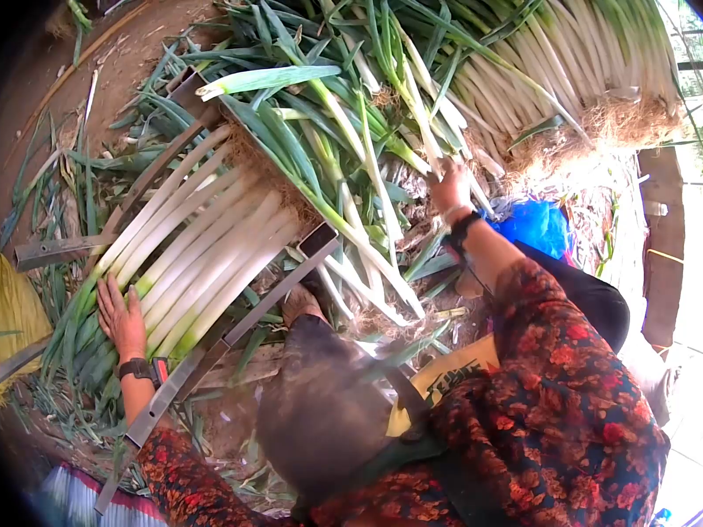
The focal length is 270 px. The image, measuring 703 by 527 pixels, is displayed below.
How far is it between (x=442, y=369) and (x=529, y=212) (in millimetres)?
518

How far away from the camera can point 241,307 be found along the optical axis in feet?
1.90

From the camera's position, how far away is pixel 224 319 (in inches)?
22.58

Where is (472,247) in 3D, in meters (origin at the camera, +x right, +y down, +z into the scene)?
(0.194, -0.027, 0.407)

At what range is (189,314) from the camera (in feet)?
1.26

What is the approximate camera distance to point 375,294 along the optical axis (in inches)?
24.67

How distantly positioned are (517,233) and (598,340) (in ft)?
1.67

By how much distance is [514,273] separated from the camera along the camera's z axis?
313 millimetres

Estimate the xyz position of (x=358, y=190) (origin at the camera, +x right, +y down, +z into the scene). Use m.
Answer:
(0.015, -0.162, 0.585)

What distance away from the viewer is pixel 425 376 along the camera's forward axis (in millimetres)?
398

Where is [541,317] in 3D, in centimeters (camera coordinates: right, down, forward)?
(20.3, 5.7, 23.4)

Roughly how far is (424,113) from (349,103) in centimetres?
16.5

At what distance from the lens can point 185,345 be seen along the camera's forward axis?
0.38 m

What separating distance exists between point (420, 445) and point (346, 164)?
0.53 m

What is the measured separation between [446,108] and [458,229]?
0.32m

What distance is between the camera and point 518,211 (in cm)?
63.8

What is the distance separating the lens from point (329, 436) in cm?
19.0
